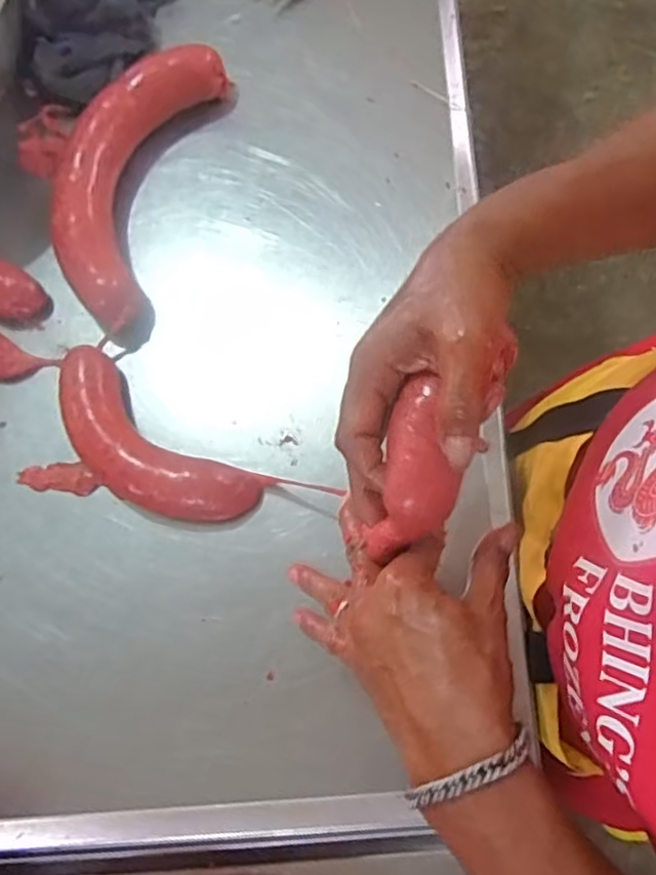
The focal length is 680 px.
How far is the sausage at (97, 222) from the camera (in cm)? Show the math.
Edge pixels: (211, 49), (100, 329)
Physical size ≈ 24.1 cm
Apparent size = sqrt((211 - 100)^2 + (329 - 49)^2) = 301 px
Distance from the camera = focal length * physical size / apparent size = 680 * 24.1 / 301 = 54.4 cm
